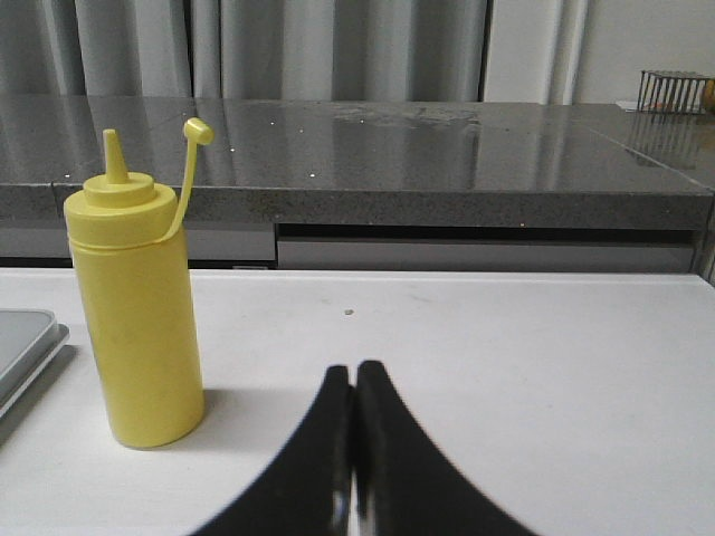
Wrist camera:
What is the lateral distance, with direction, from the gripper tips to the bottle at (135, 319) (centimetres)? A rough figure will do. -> Around 13 cm left.
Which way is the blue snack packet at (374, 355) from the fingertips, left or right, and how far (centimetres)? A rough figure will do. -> I don't see a blue snack packet.
